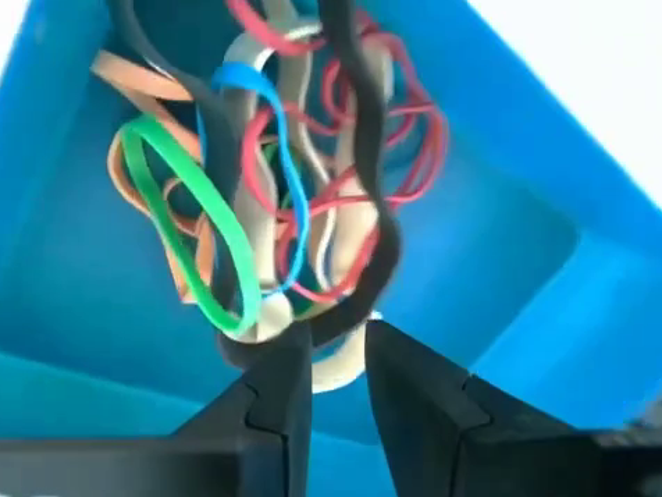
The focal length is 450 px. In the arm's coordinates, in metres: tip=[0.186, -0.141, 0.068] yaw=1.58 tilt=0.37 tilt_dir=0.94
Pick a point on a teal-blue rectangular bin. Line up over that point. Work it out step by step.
Teal-blue rectangular bin: at (556, 287)
Going straight down, the gripper lands at: (281, 240)
Error right in the picture: about 0.154 m
Error up in the picture: about -0.066 m
Picture right, in the arm's axes = (cos(yaw), sin(yaw)) = (cos(1.58), sin(1.58)) = (-0.009, 1.000)
Picture up, in the arm's axes = (-sin(yaw), cos(yaw)) = (-1.000, -0.009)
Move = error right * picture right + error up * picture up = 0.154 * (-0.009, 1.000) + (-0.066) * (-1.000, -0.009) = (0.065, 0.155) m
Target = tip + move = (0.186, -0.141) + (0.065, 0.155) = (0.251, 0.014) m
Distance to move = sqrt(0.065^2 + 0.155^2) = 0.168 m
Already lined up (within 0.02 m)? 0.168 >= 0.02, so no
